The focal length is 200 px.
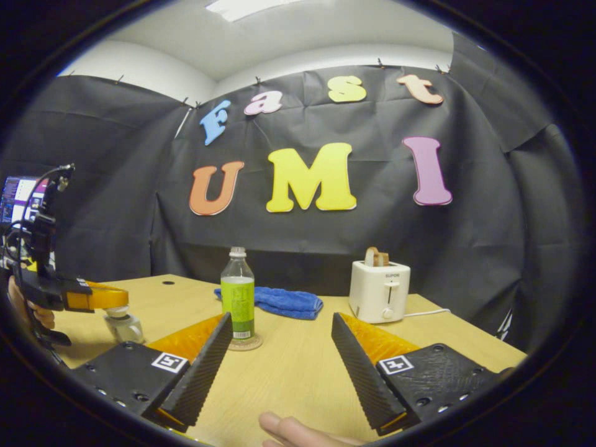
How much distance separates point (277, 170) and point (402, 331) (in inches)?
31.47

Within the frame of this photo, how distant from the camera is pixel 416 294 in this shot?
1.925 feet

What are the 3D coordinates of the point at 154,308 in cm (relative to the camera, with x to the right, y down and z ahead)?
(-39.5, 26.6, 39.7)

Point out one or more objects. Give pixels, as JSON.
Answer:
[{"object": "teapot lid", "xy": [116, 311]}]

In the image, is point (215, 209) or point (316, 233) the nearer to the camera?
point (316, 233)

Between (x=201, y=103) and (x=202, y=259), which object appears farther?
(x=201, y=103)

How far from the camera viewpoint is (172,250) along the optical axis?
0.994m

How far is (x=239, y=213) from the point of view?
0.864m

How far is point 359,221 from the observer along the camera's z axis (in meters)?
0.670

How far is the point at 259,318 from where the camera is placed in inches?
18.00

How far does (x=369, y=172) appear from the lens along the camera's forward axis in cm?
68.1

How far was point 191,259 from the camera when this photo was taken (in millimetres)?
925

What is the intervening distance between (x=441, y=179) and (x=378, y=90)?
63.2 cm

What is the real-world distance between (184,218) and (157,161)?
63.5 cm

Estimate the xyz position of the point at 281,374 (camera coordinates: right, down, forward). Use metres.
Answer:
(-0.020, 0.256, 0.216)

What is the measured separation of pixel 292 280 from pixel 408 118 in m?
0.923

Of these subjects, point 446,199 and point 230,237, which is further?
point 230,237

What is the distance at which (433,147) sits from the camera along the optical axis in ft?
1.857
